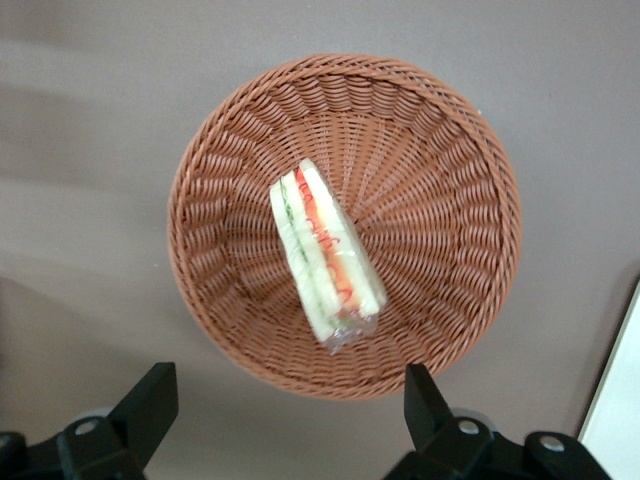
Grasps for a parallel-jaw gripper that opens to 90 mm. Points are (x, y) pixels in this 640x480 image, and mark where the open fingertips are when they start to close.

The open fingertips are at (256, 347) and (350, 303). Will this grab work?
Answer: No

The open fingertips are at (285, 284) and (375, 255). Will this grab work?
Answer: Yes

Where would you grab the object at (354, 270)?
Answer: [[282, 294], [376, 244]]

